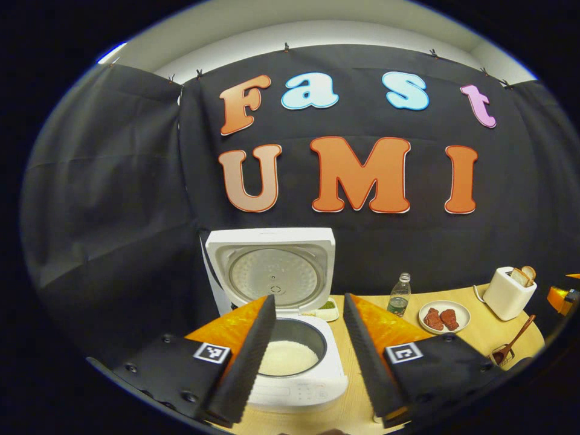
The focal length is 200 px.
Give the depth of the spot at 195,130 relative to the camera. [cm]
88.1 centimeters.

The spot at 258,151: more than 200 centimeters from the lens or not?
No.

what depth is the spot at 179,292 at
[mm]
802 millimeters.

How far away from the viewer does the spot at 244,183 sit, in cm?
83.3 centimeters.

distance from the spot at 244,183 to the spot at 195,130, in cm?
50.0 centimeters.

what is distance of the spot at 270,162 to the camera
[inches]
29.6 inches.

